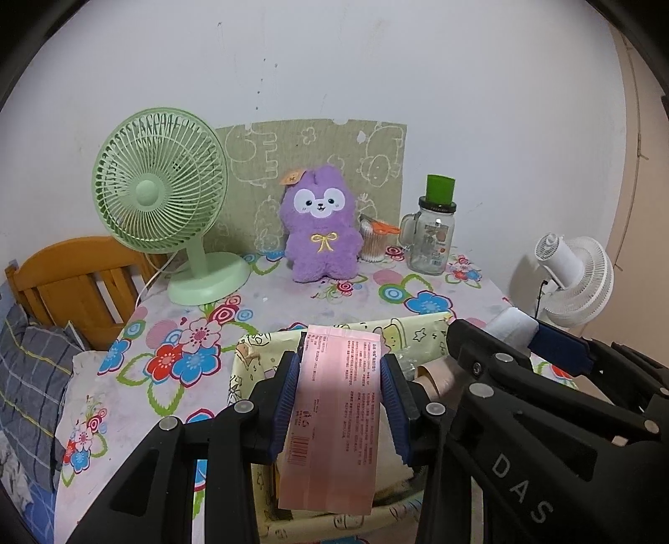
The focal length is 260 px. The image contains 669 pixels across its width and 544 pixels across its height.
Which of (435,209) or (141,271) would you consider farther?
(141,271)

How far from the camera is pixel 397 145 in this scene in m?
0.46

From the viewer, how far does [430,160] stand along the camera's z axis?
486 mm

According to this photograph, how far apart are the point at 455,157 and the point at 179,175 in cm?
54.6

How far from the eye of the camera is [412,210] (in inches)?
21.59

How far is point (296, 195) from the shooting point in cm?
43.2

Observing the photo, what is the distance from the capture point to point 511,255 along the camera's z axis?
2.148 ft

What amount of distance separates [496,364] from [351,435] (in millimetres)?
63

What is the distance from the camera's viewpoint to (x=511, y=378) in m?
0.06

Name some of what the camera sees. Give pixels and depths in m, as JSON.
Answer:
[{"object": "yellow cartoon-print fabric box", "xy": [268, 341], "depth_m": 0.201}, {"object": "flat pink packet", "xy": [335, 419], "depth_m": 0.099}]

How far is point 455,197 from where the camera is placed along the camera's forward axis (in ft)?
1.77

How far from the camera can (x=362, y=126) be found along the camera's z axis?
43.5 centimetres

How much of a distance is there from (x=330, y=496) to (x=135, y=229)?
37.4 cm

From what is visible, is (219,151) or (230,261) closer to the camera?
(219,151)

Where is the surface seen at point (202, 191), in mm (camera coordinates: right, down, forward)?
(-174, -131, 281)

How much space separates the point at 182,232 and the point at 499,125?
70.6 centimetres

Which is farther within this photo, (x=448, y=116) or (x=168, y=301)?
(x=448, y=116)

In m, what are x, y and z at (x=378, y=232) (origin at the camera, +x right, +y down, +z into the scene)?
(0.073, -0.105, 0.444)
